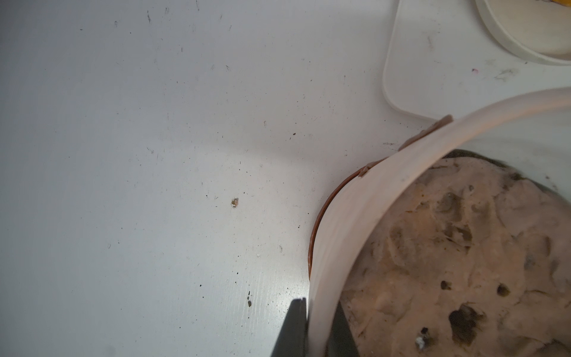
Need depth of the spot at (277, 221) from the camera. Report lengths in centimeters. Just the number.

23.3

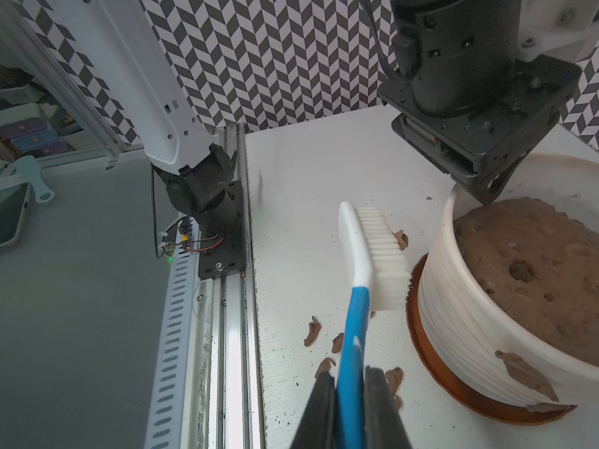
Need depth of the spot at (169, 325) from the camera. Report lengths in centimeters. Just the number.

36.3

